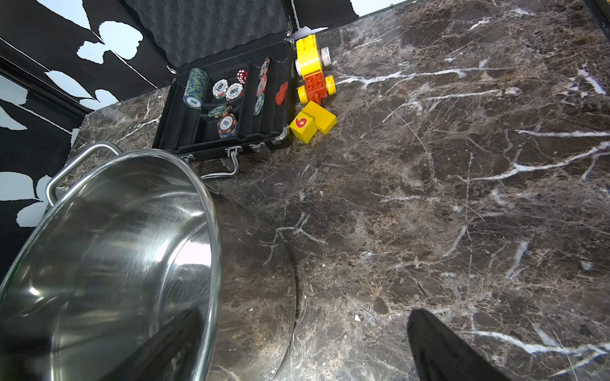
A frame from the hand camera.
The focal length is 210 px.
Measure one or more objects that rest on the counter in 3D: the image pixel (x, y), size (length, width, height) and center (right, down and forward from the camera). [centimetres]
1. yellow toy block: [304, 127], [3.5, 3.0, 3.0], [0.0, -8.9, 34.4] cm
2. yellow toy block: [324, 120], [5.8, 3.0, 1.7], [2.5, -10.8, 35.0] cm

